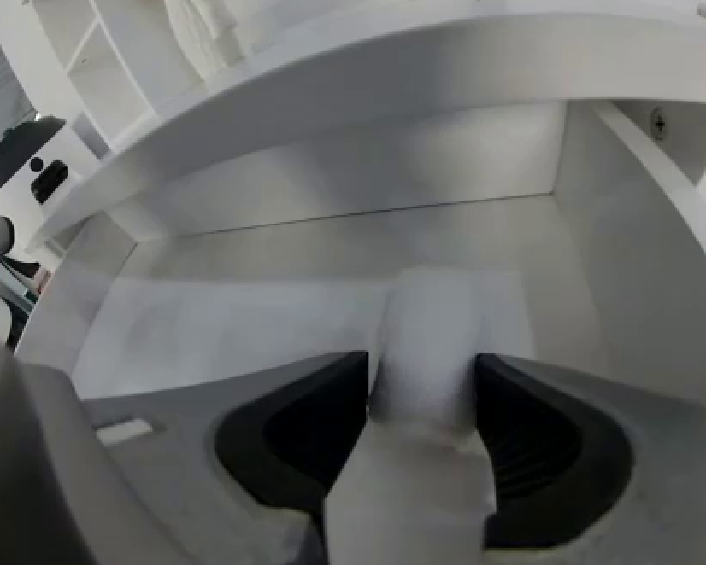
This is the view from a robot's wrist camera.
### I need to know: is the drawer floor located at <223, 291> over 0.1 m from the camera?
Yes

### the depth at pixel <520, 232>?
About 0.137 m

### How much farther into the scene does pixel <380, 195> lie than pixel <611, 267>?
About 0.103 m

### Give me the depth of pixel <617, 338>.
About 0.077 m

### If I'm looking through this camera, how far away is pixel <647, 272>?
About 0.055 m

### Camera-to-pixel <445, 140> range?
About 0.132 m

